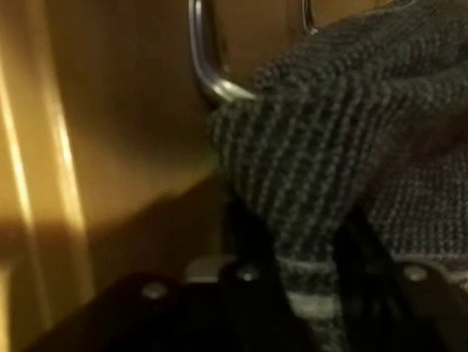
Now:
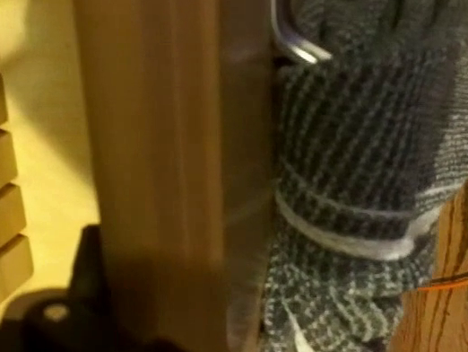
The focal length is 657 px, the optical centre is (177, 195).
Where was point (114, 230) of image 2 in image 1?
moved
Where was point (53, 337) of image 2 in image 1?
on the gripper
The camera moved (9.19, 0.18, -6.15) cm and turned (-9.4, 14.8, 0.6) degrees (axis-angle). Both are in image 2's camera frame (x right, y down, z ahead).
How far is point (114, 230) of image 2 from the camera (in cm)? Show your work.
Same point in image 1: it moved, so can't triangulate
Depth by eye ≈ 13.1 cm
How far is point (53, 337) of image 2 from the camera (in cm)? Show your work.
Same point in image 1: it moves with the camera, so can't triangulate
Depth by eye ≈ 10.8 cm
